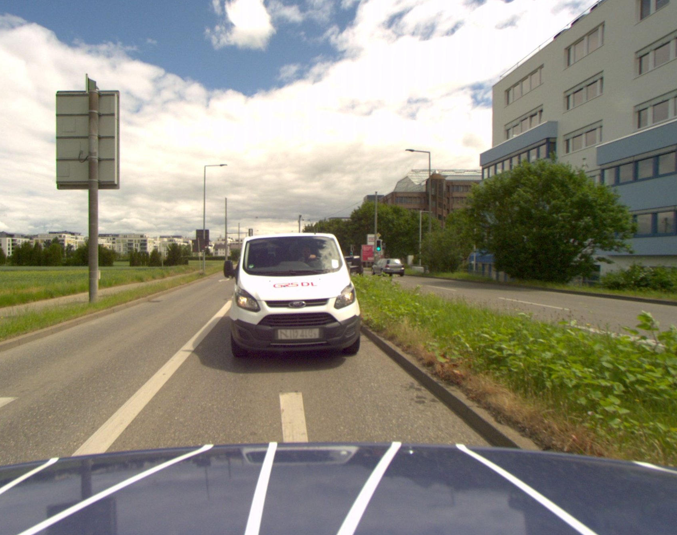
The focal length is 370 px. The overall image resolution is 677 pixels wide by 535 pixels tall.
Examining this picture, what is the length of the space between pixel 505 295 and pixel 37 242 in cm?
7902

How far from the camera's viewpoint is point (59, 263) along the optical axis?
61481mm

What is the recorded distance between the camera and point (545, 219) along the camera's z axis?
18134mm

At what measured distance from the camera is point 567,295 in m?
16.1

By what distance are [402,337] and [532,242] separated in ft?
45.0

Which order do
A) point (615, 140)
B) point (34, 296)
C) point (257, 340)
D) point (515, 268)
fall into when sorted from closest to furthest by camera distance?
point (257, 340), point (34, 296), point (515, 268), point (615, 140)

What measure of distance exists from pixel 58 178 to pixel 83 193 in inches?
37.3

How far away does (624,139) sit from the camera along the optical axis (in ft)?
93.9

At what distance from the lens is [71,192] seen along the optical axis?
37.1ft

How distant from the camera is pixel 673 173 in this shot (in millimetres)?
25997

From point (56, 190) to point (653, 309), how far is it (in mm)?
19235

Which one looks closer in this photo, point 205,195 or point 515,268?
point 515,268

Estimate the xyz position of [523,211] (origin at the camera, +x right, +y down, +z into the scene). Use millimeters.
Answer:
(8205, -2615, 18600)

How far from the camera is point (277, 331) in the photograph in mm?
4994

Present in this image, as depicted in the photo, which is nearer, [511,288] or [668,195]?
[511,288]

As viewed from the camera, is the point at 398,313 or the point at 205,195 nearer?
the point at 398,313

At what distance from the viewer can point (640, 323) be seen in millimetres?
9973

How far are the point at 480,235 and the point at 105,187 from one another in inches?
746

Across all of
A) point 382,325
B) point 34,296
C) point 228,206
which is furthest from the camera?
point 228,206

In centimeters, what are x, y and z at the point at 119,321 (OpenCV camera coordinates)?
(-605, 150, 911)

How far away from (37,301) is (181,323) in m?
13.8

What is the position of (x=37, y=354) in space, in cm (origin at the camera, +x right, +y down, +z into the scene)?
(-549, 159, 579)

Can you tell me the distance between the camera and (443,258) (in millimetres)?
28552
